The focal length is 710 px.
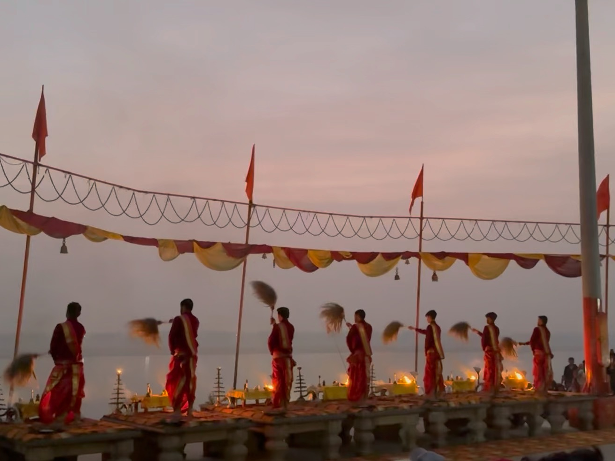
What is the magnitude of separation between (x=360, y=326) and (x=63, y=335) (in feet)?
13.7

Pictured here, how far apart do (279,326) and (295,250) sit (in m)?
1.97

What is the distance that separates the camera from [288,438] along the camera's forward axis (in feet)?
31.8

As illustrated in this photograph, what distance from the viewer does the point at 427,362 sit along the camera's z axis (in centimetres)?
1071

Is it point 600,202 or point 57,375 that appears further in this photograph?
point 600,202

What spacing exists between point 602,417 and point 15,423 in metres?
8.73

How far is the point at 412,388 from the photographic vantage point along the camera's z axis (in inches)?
455

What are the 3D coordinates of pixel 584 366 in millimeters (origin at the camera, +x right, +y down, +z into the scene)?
(5009, 2463, 12690)

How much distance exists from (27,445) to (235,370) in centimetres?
404

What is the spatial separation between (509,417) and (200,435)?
535 cm

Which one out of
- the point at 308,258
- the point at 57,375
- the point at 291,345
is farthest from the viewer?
the point at 308,258

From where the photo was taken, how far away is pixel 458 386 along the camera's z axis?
12018mm

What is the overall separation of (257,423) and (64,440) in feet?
7.40

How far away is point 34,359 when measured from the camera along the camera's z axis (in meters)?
7.73

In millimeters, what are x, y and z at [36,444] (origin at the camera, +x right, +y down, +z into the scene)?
(-2495, 1976, 6668)

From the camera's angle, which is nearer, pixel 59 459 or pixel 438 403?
pixel 59 459

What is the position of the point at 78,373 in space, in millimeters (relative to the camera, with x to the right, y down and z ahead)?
(-2428, 1523, 7643)

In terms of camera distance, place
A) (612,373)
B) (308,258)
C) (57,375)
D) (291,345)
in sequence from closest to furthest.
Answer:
(57,375) → (291,345) → (308,258) → (612,373)

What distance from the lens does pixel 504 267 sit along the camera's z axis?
12638mm

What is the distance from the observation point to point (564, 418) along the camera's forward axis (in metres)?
11.1

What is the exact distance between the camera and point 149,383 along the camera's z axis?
9.02m

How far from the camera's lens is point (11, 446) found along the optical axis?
23.1ft
